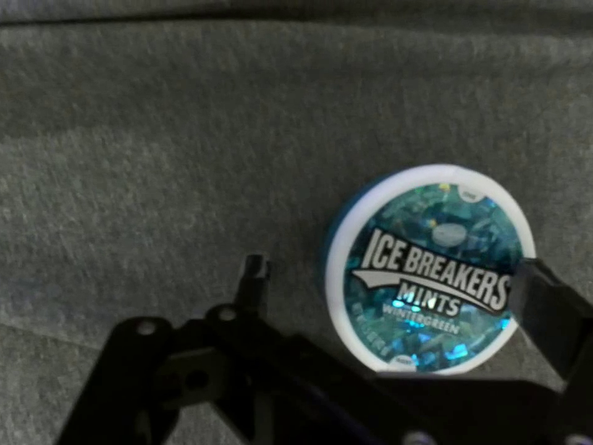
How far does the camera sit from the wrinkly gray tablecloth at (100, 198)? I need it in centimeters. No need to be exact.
16 cm.
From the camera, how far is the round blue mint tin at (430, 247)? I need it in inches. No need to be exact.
6 in.
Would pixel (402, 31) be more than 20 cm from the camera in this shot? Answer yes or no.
No.
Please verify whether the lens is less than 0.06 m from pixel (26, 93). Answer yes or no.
No.
